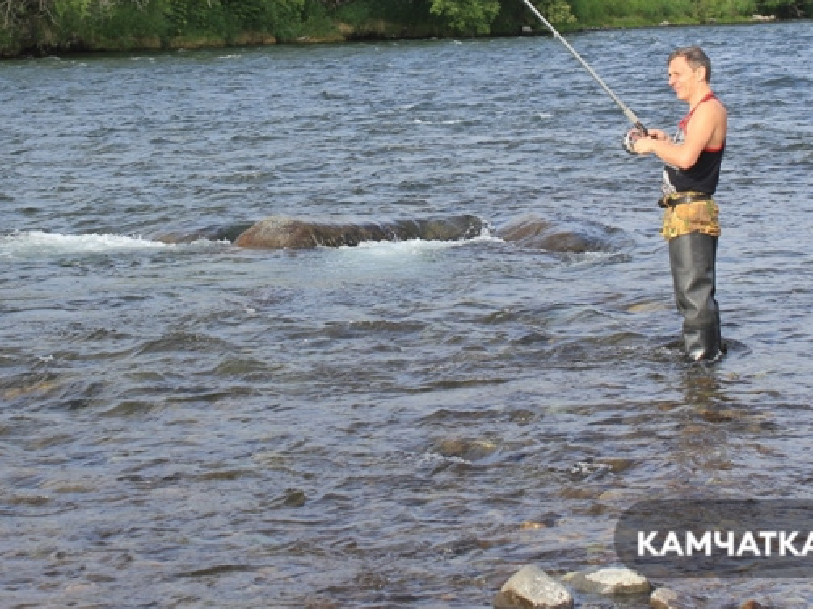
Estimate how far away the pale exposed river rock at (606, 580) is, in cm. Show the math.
Endpoints: (561, 580), (648, 580)
True size ~ 33.0 cm
Size in the image = 648 - 561 = 87 px
Focal length ~ 1450 px
Distance = focal length * true size / size in the image = 1450 * 33.0 / 87 = 550.0 cm
